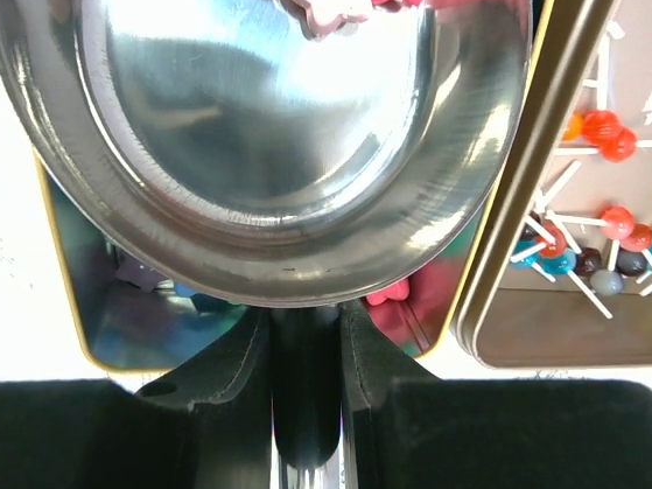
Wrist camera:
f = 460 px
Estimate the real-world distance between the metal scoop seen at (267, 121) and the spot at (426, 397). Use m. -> 0.093 meters
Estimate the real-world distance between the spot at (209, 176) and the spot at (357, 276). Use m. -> 0.044 meters
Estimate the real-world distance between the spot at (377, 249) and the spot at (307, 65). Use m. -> 0.050 meters
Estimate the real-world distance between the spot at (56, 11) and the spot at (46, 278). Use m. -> 0.122 meters
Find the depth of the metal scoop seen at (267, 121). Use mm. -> 116 millimeters
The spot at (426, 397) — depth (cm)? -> 3.8 centimeters
